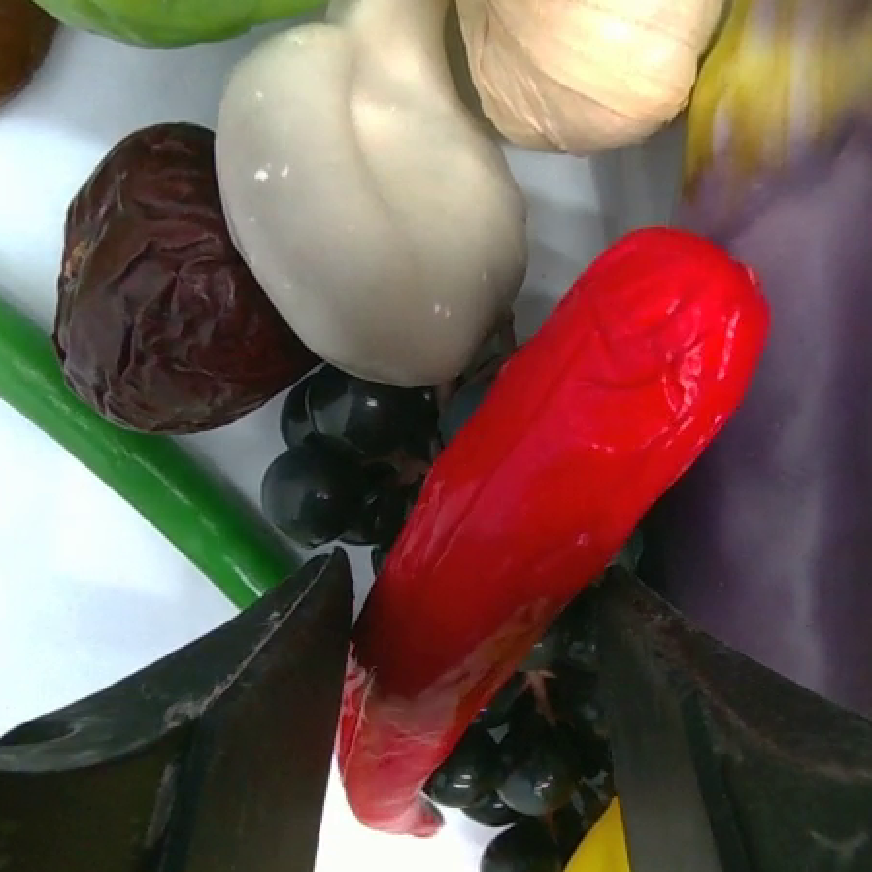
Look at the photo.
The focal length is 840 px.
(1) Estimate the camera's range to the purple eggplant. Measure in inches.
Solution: Depth: 6 inches.
